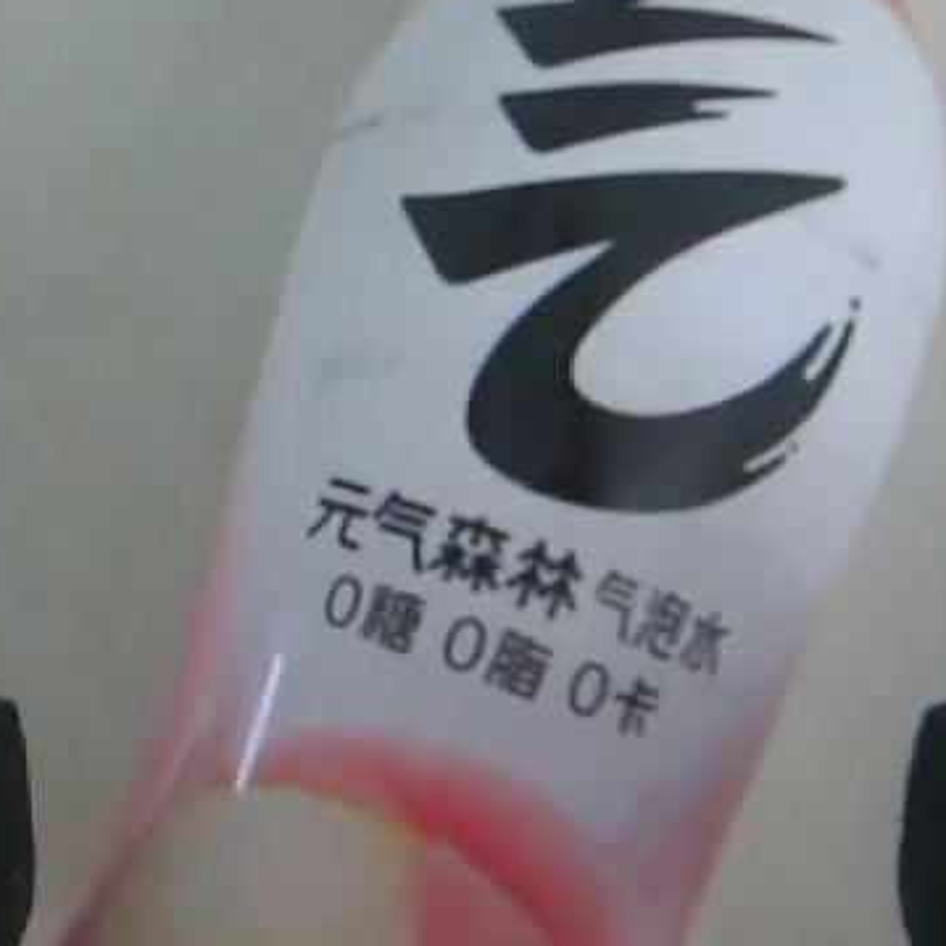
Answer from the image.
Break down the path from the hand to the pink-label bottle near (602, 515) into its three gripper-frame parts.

1.0 centimeters right, 2.9 centimeters up and 0.1 centimeters back in the hand's frame.

